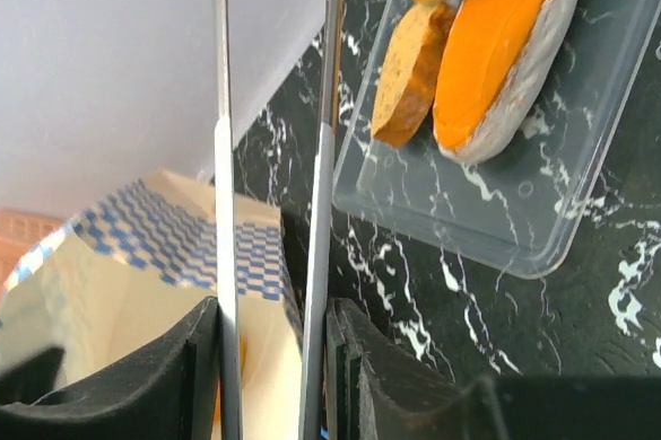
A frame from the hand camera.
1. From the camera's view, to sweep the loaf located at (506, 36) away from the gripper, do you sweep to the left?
no
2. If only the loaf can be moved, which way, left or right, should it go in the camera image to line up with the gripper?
left
